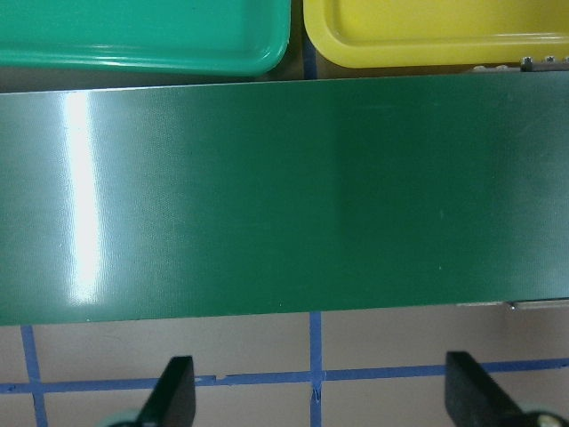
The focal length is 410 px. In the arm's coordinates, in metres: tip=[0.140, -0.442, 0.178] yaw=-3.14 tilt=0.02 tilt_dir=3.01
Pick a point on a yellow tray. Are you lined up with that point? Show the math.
Yellow tray: pixel (358, 33)
Spot straight below the gripper: (301, 280)
Error right in the image ≈ 0.049 m
Error up in the image ≈ 0.174 m
Image right, in the arm's axes = (cos(yaw), sin(yaw)) = (cos(-3.14), sin(-3.14)) = (-1.000, -0.002)
Image up, in the arm's axes = (-sin(yaw), cos(yaw)) = (0.002, -1.000)
Move = error right * image right + error up * image up = 0.049 * (-1.000, -0.002) + 0.174 * (0.002, -1.000) = (-0.049, -0.174) m
Target = tip + move = (0.140, -0.442) + (-0.049, -0.174) = (0.091, -0.616) m
Length of the move = sqrt((-0.049)^2 + (-0.174)^2) = 0.181 m
Lined up (within 0.02 m)? 0.181 >= 0.02, so no
